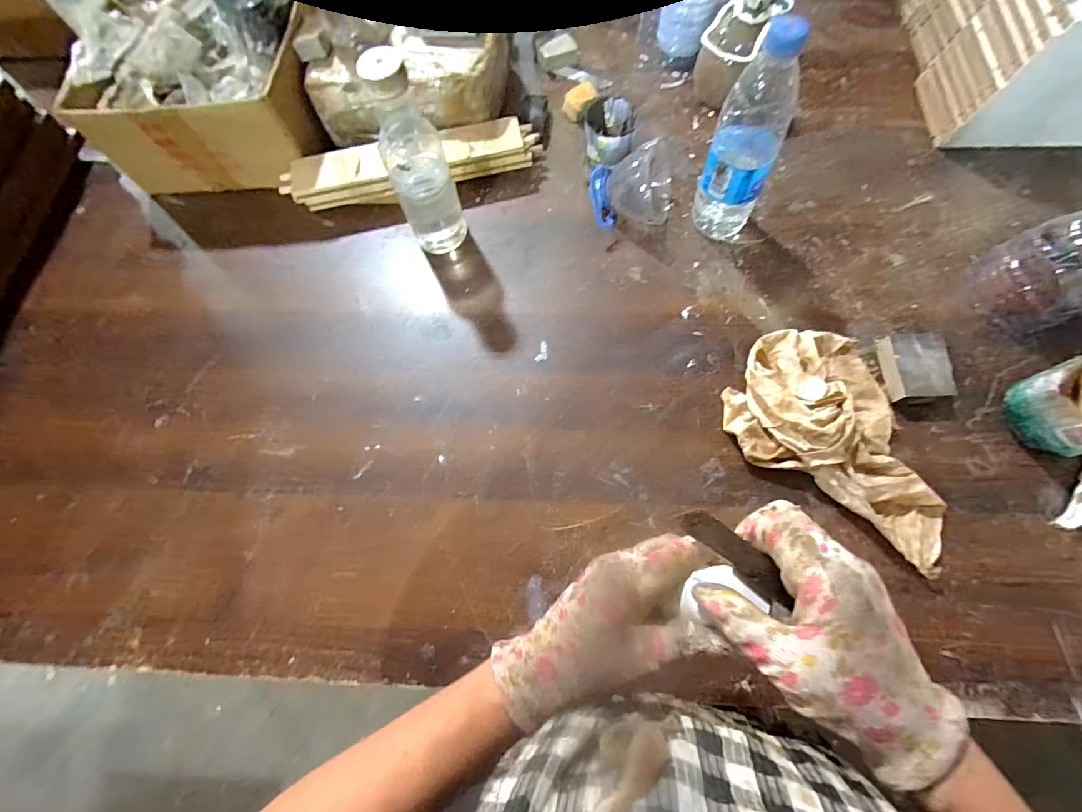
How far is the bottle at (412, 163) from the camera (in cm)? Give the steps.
Edges: (377, 45), (446, 254)
Physical size ≈ 22.8 cm
Apparent size = √((446 − 377)² + (254 − 45)²) = 220 px
Focal length ≈ 460 px
Depth = focal length × physical size / apparent size = 460 × 22.8 / 220 = 47.7 cm
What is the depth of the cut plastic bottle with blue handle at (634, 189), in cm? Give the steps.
Edges: (653, 138), (653, 225)
Physical size ≈ 10.3 cm
Apparent size = 225 − 138 = 87 px
Depth = focal length × physical size / apparent size = 460 × 10.3 / 87 = 54.5 cm
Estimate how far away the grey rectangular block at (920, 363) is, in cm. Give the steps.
Edges: (878, 366), (952, 367)
Physical size ≈ 7.8 cm
Apparent size = √((952 − 878)² + (367 − 366)²) = 74 px
Depth = focal length × physical size / apparent size = 460 × 7.8 / 74 = 48.5 cm
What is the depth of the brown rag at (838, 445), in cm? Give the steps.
Edges: (721, 392), (942, 536)
Physical size ≈ 25.9 cm
Apparent size = √((942 − 721)² + (536 − 392)²) = 264 px
Depth = focal length × physical size / apparent size = 460 × 25.9 / 264 = 45.1 cm
